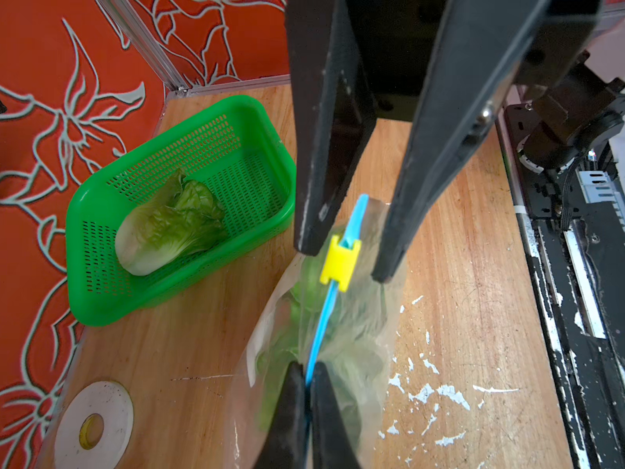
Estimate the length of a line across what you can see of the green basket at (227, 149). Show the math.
True size ≈ 36.9 cm
Opposite edges: (67, 272), (284, 147)
Size in the image = √((284 − 67)² + (272 − 147)²) = 250 px
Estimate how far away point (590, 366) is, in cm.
31.3
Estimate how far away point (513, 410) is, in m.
0.31
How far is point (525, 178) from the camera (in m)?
0.41
